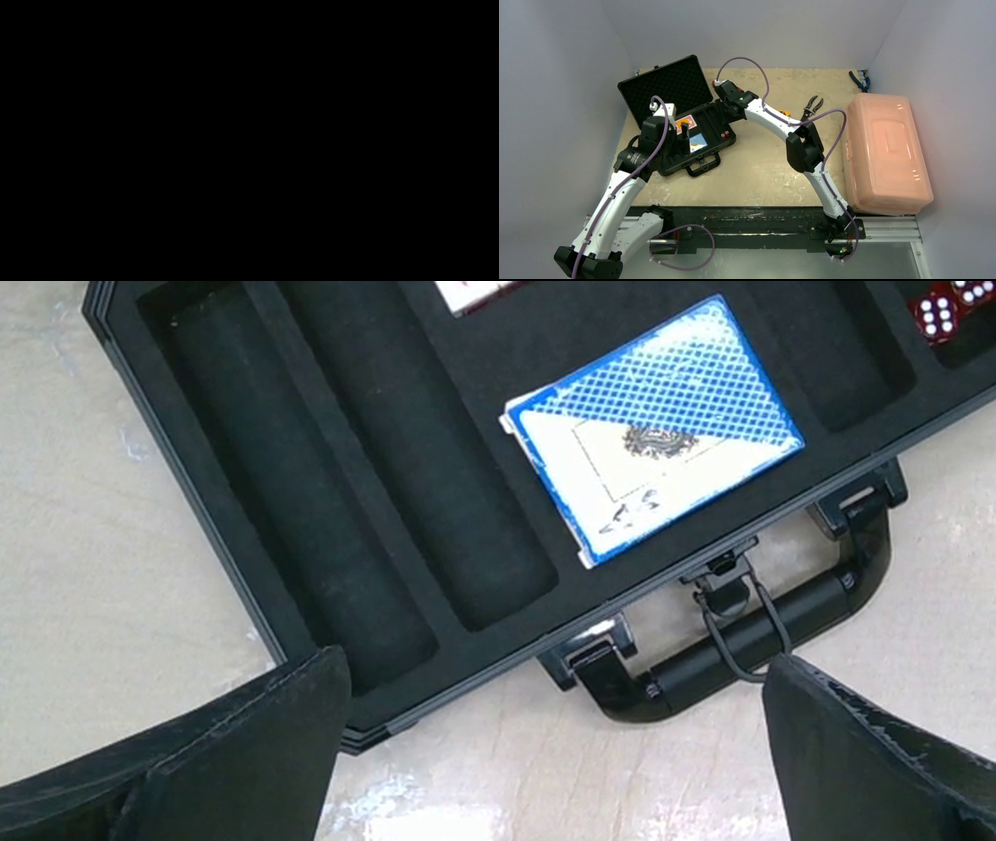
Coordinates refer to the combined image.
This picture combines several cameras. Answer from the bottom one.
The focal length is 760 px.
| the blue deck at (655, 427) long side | 9.1cm |
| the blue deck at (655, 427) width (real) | 6.5cm |
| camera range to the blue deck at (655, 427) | 27.8cm |
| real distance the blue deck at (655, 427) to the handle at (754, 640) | 10.2cm |
